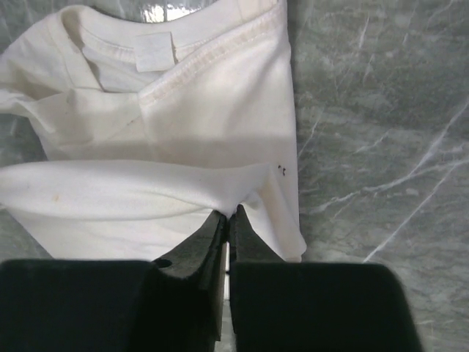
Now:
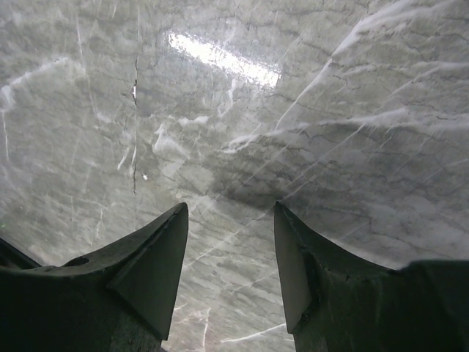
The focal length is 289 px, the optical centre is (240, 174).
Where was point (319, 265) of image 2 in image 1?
on the gripper
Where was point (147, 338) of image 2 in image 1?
on the gripper
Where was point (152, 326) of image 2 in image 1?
on the gripper
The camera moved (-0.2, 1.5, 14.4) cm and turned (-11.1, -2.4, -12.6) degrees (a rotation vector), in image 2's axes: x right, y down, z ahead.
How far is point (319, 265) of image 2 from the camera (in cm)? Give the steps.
In image 1: it moves with the camera, so can't triangulate
Estimated depth ~ 7.1 cm
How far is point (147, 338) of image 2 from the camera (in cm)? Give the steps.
In image 1: it moves with the camera, so can't triangulate
Estimated depth ~ 8.7 cm
